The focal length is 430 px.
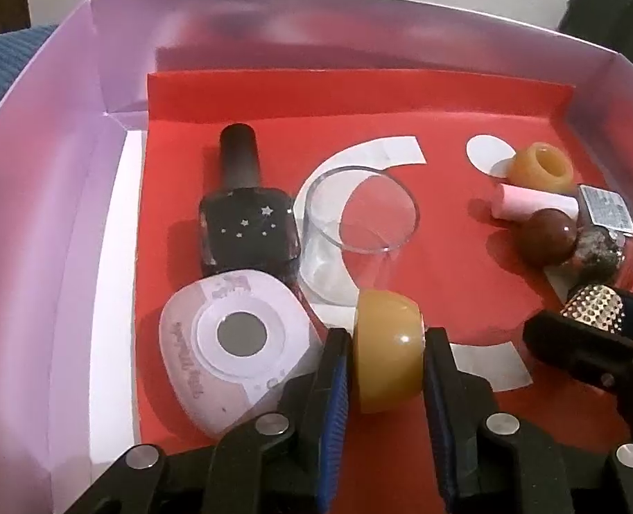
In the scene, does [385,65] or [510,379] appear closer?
[510,379]

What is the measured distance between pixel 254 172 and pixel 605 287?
0.479 ft

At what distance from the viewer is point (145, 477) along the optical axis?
6.6 centimetres

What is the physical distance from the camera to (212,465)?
2.69 inches

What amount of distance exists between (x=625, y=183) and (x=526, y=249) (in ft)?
0.40

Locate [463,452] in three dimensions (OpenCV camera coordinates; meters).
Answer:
(0.025, 0.036, 0.069)

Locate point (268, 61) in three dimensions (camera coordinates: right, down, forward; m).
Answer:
(-0.026, -0.095, 0.194)

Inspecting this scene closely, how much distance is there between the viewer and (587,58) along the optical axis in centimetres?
20.9

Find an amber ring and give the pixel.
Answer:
(387,349)

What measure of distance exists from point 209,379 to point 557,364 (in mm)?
113

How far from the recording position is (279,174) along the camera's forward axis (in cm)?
18.8

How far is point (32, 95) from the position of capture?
4.63 inches

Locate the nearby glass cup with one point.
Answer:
(360, 223)

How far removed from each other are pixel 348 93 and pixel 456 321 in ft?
0.41

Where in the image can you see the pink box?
(7, 221)

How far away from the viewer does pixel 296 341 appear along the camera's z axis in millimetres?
116

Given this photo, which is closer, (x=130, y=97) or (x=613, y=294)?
(x=613, y=294)

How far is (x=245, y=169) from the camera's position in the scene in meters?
0.17

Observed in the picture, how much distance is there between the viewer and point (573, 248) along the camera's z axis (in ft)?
0.52

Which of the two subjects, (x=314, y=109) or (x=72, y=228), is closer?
(x=72, y=228)
